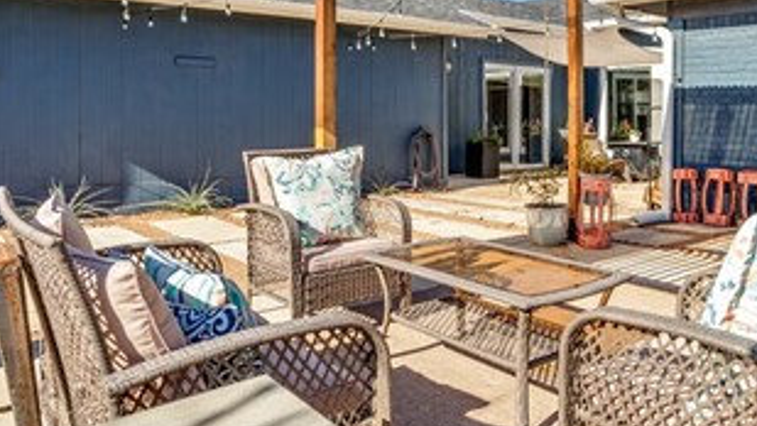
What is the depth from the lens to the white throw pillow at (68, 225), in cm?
240.6
